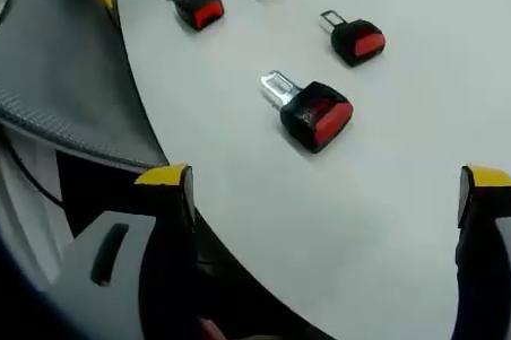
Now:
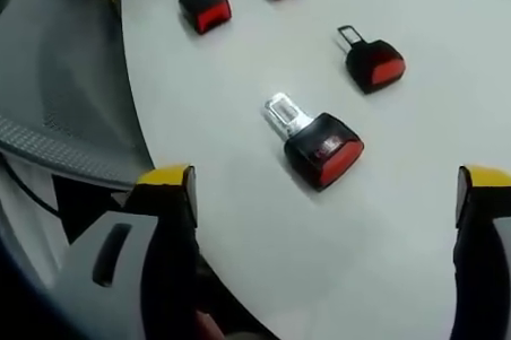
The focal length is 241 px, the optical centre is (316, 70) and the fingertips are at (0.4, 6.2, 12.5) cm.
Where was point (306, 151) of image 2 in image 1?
[300, 113]
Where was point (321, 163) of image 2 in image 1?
[314, 122]
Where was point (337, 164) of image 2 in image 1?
[330, 123]
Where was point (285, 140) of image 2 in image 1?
[280, 109]
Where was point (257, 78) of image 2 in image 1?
[251, 63]
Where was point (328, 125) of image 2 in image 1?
[318, 91]
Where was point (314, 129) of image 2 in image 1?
[306, 95]
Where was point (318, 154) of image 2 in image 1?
[311, 114]
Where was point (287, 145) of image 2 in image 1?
[282, 112]
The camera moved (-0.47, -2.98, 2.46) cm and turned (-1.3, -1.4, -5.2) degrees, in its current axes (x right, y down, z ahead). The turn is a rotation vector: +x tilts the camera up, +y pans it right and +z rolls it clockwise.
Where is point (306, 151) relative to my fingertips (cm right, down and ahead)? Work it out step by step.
In image 1: (300, 113)
Lens distortion: too large to triangulate
Depth by eye: about 17.4 cm
Right of the camera: about -0.8 cm
Down from the camera: about 6.1 cm
From the fingertips = (right, down, depth) - fingertips = (-0.8, 6.1, 17.4) - (0.4, 6.2, 12.5) = (-1.2, -0.1, 4.9) cm
Between the fingers? no
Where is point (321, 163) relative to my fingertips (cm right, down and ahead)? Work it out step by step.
In image 1: (314, 122)
Lens distortion: small
Without the rotation = (314, 122) rotated by (1.3, 1.4, 5.2) degrees = (315, 116)
Disparity in y = 116 - 163 = -47 px
Pixels from centre = 116 - 70 = 46 px
Depth = (focal length * move down - pixels from centre * move ahead) / disparity = (241 * (-2.98) - 46 * 2.46) / (-47) = (-718.18 - 113.16) / (-47) = -831.34 / (-47) = 17.7 cm
Right of the camera: about 0.4 cm
Down from the camera: about 7.2 cm
From the fingertips = (right, down, depth) - fingertips = (0.4, 7.2, 17.7) - (0.4, 6.2, 12.5) = (0.0, 1.0, 5.2) cm
Between the fingers? no
